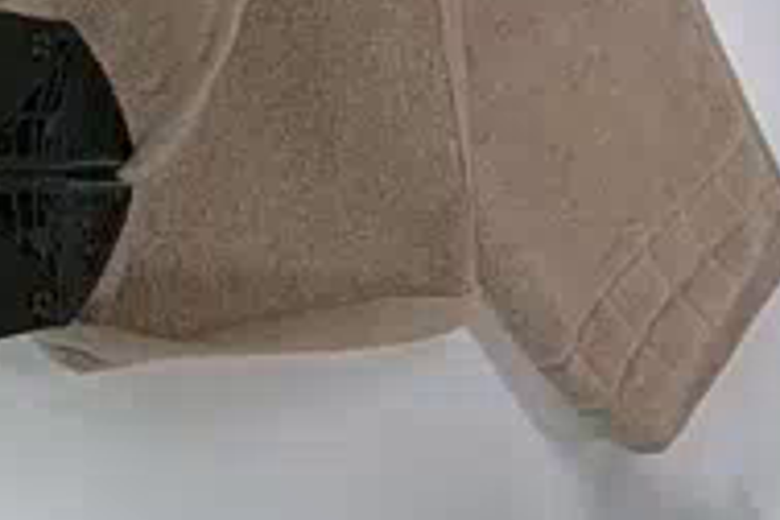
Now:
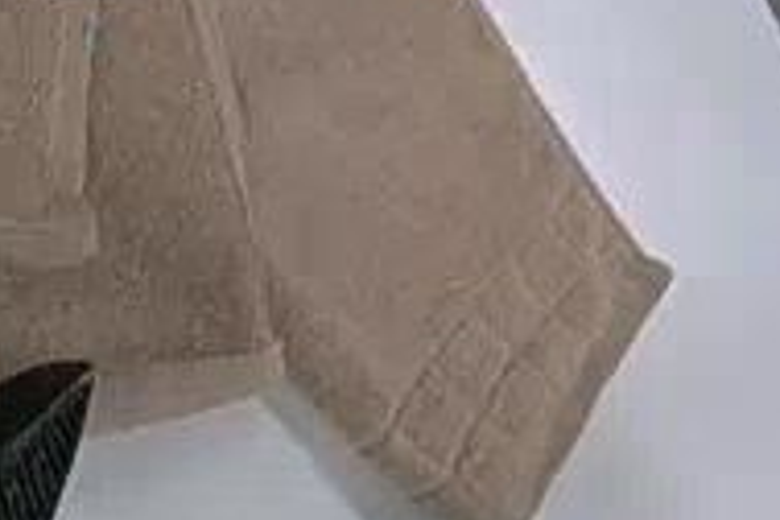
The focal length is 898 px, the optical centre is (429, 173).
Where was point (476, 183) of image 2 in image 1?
[659, 139]
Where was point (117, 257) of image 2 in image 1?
[360, 205]
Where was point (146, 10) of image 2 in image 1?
out of view
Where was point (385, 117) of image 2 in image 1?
[589, 76]
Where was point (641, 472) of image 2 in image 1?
[764, 404]
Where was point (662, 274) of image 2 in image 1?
out of view
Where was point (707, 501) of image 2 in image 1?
out of view
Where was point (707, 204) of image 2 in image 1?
out of view
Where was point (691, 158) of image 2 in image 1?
out of view
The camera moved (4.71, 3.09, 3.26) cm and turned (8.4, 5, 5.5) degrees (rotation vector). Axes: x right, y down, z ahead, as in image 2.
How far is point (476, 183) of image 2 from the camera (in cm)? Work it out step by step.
In image 1: (659, 139)
Lens distortion: small
Without the rotation = (659, 139) rotated by (-8.4, -5, -5.5) degrees = (580, 252)
Disparity in x = 580 - 476 = 104 px
Pixels from centre = 580 - 429 = 151 px
Depth = (focal length * move right - pixels from centre * move ahead) / disparity = (898 * 4.71 - 151 * 3.26) / 104 = (4229.58 - 492.26) / 104 = 3737.32 / 104 = 35.9 cm
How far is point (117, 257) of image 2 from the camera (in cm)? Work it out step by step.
In image 1: (360, 205)
Lens distortion: small
Without the rotation = (360, 205) rotated by (-8.4, -5, -5.5) degrees = (289, 350)
Disparity in x = 289 - 117 = 172 px
Pixels from centre = 289 - 429 = -140 px
Depth = (focal length * move right - pixels from centre * move ahead) / disparity = (898 * 4.71 - (-140) * 3.26) / 172 = (4229.58 - (-456.4)) / 172 = 4685.98 / 172 = 27.2 cm
